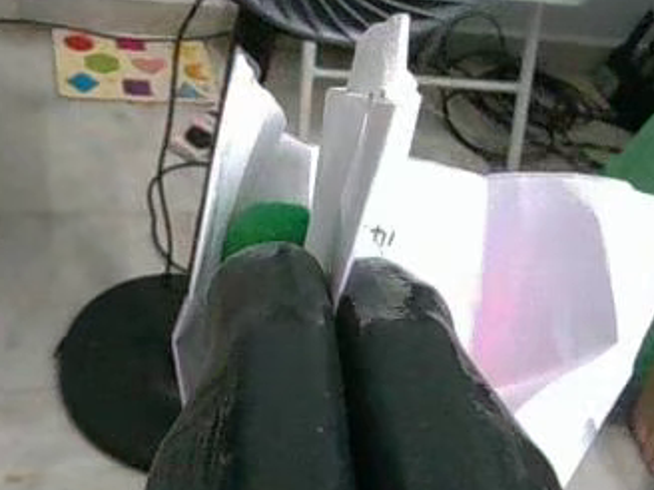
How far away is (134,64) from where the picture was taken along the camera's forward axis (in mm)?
1376

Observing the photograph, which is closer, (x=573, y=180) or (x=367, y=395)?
(x=367, y=395)

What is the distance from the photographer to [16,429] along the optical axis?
0.869 meters

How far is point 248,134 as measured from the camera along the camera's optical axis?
0.125m

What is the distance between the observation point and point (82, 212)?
3.652 feet

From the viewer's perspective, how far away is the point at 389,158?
10.6 centimetres

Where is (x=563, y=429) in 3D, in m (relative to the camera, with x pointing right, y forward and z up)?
(0.033, 0.116, -0.026)

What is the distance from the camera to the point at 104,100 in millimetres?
1289

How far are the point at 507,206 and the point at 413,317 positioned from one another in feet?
0.149

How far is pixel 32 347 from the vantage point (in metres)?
0.941

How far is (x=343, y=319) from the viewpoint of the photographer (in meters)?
0.090

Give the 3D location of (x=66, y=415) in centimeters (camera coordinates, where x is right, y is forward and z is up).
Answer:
(-29.4, 89.6, -19.3)

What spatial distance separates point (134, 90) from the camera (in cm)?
132.6

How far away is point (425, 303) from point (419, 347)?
18mm

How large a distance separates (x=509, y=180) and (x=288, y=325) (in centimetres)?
6.3

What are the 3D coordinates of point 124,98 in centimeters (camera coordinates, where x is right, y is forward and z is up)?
(-33.3, 130.6, 23.9)

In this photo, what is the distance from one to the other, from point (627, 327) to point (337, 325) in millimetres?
48

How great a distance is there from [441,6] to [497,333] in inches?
18.13

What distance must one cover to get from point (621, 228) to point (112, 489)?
32.65 inches
